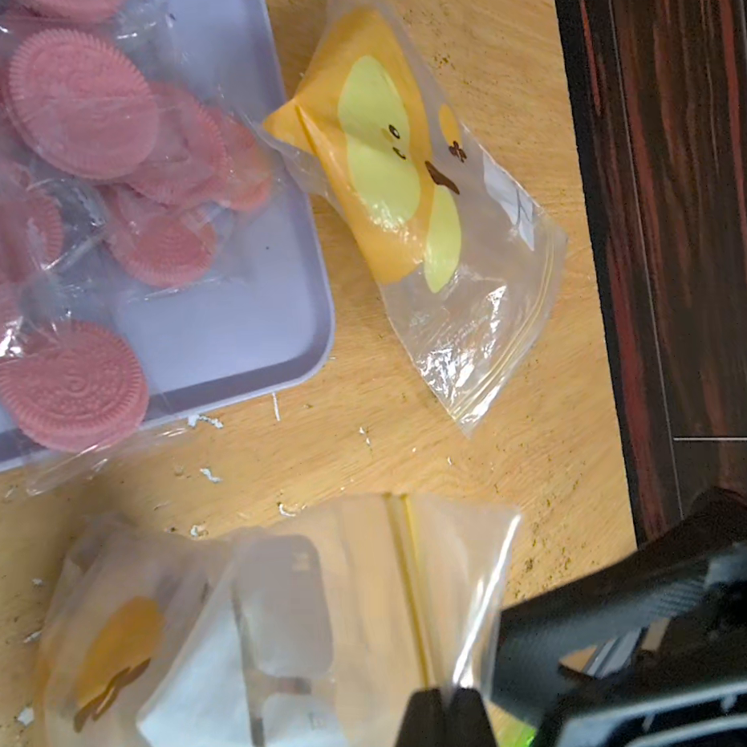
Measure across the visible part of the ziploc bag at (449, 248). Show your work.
Actual size: about 19.5 cm
Opposite edges: (310, 62), (527, 352)
Size in the image = sqrt((527 - 310)^2 + (352 - 62)^2) = 362 px
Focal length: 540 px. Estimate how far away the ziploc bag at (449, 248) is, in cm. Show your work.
Depth = focal length * actual size / size in the image = 540 * 19.5 / 362 = 29.1 cm
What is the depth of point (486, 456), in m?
0.404
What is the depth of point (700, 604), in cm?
12.8
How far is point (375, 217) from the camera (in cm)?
24.6
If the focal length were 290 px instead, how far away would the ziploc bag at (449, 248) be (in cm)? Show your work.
Depth = focal length * actual size / size in the image = 290 * 19.5 / 362 = 15.6 cm
